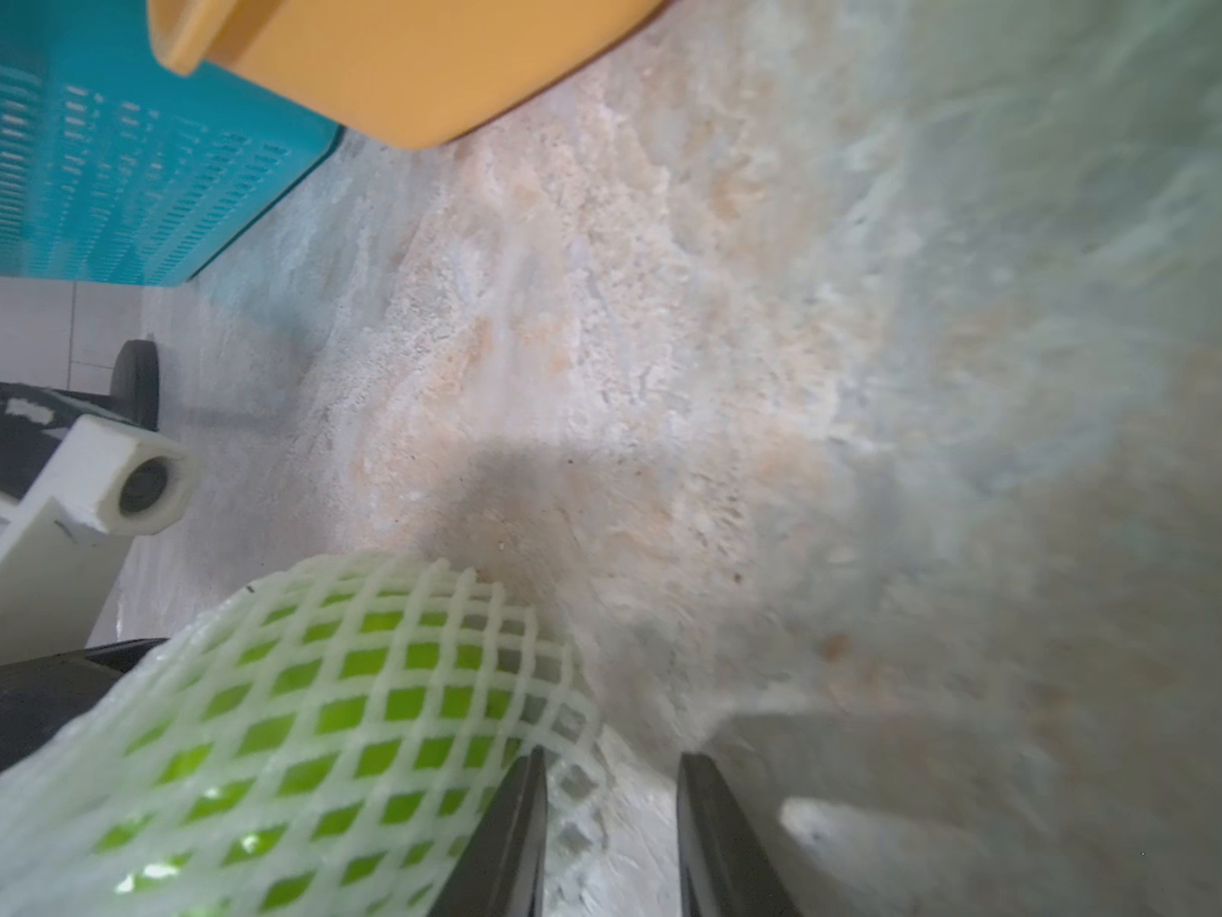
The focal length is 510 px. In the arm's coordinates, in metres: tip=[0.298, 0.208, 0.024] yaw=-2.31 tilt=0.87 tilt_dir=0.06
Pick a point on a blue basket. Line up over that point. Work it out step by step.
Blue basket: at (101, 170)
Where the gripper would land: (661, 754)
Gap right in the image: about -0.205 m
Gap up in the image: about 0.173 m
Image right, in the arm's axes = (cos(yaw), sin(yaw)) = (cos(-2.31), sin(-2.31)) = (-0.674, -0.739)
Image up, in the arm's axes = (-sin(yaw), cos(yaw)) = (0.739, -0.674)
Move = gap right * image right + gap up * image up = -0.205 * (-0.674, -0.739) + 0.173 * (0.739, -0.674) = (0.266, 0.035) m
New position = tip + move = (0.298, 0.208) + (0.266, 0.035) = (0.564, 0.243) m
Distance to move = sqrt(0.266^2 + 0.035^2) = 0.268 m
Lined up already (within 0.02 m)? 0.268 >= 0.02, so no
